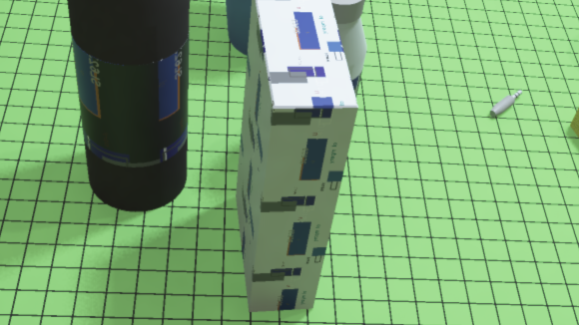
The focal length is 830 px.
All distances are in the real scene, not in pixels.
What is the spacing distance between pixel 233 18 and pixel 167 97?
0.166m

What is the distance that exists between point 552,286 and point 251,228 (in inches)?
7.55

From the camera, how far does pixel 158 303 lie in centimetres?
45.8

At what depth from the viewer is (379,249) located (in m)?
0.499

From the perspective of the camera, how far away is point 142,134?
1.485 ft

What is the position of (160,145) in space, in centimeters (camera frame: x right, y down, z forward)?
(-7.2, -1.0, 46.5)

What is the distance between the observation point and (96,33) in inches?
15.95

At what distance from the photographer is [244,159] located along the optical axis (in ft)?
1.515

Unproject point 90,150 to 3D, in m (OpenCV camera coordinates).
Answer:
(-0.113, -0.007, 0.477)

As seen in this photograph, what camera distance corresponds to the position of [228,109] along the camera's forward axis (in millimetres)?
569

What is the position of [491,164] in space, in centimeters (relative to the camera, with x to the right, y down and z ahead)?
(13.7, 0.2, 55.8)

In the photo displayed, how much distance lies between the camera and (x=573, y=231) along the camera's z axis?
1.722 feet

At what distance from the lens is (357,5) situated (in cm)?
45.5

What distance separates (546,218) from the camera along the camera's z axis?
530 mm
